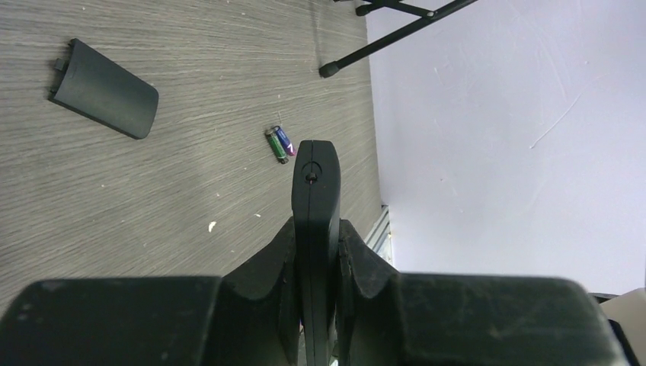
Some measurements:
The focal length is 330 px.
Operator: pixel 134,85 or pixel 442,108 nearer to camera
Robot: pixel 134,85
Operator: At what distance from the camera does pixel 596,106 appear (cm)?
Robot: 58.5
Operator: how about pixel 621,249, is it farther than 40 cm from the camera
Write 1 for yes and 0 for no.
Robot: 1
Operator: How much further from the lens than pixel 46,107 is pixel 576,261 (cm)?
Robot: 50.8
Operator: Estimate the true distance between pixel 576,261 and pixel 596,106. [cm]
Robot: 31.9
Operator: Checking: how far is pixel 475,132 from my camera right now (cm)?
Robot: 67.3
